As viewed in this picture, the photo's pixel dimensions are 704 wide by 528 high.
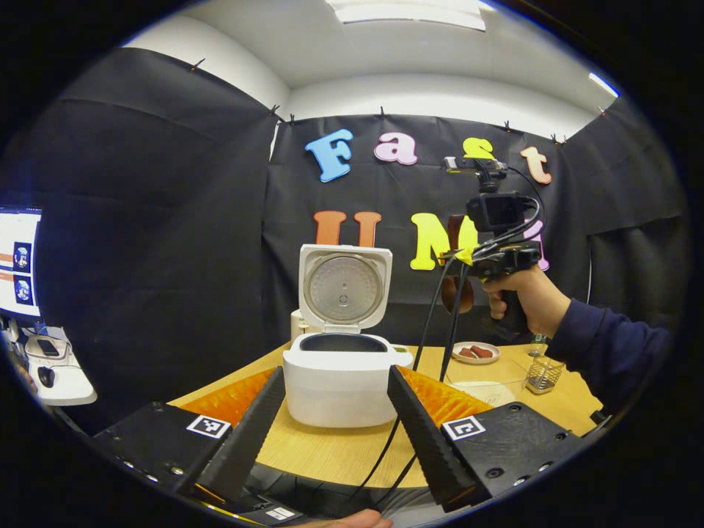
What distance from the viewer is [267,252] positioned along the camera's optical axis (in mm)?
1119

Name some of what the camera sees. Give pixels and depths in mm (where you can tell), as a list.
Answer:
- wire holder [542, 375]
- desk [333, 451]
- rice cooker [340, 381]: 324 mm
- side table [61, 381]
- small plate [476, 353]: 751 mm

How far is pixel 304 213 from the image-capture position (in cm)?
113.8

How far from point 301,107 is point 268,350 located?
7.044ft

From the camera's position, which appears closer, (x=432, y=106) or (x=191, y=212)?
(x=191, y=212)

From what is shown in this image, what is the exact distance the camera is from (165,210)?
2.128 feet

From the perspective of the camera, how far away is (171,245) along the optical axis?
0.69 meters

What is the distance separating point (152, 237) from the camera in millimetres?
611

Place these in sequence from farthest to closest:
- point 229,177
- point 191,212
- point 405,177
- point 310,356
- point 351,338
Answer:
point 405,177
point 229,177
point 191,212
point 351,338
point 310,356

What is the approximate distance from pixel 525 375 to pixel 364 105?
77.70 inches

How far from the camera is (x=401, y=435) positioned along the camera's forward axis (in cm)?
33.0

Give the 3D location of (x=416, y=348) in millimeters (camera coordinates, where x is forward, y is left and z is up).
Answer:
(868, -262, -389)

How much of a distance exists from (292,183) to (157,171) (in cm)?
71.1

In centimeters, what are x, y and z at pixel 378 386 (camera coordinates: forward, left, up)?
(33.2, -4.4, -22.7)

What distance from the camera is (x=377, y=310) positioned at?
0.59 meters

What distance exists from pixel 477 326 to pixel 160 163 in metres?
1.58

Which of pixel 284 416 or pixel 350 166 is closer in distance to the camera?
pixel 284 416

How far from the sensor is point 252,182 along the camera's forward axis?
1.04 m
